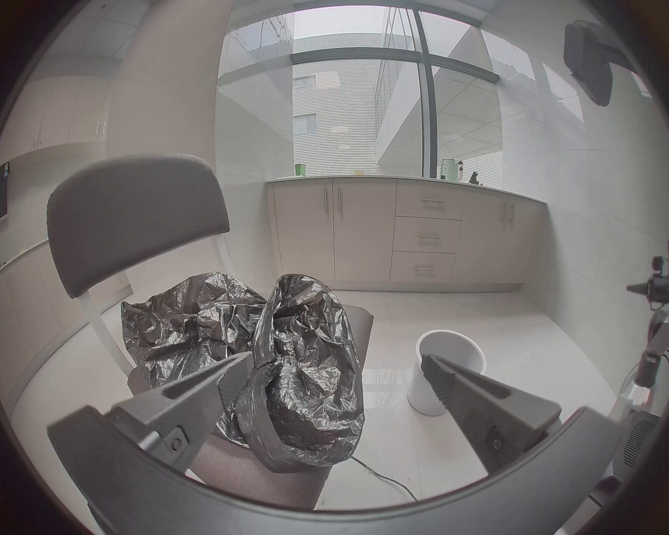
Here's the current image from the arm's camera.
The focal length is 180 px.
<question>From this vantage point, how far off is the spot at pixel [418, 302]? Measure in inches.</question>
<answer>45.5</answer>
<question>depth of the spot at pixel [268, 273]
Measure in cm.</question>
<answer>113.2</answer>
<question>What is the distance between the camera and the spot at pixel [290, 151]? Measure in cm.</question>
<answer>131.2</answer>
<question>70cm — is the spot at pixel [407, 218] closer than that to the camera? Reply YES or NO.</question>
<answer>NO</answer>
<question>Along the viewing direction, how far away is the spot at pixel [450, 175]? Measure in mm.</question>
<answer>1172</answer>
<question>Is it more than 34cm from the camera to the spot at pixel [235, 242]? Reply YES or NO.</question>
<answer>YES</answer>
